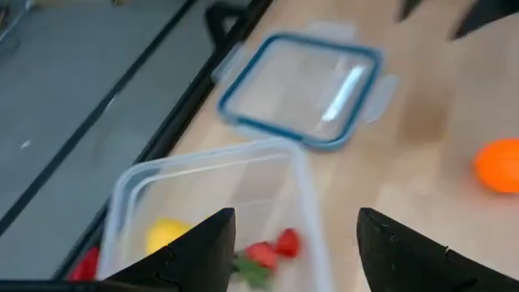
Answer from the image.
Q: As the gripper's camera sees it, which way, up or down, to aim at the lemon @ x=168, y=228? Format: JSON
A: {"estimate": "down"}
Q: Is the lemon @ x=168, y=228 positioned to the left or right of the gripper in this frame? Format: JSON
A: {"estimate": "left"}
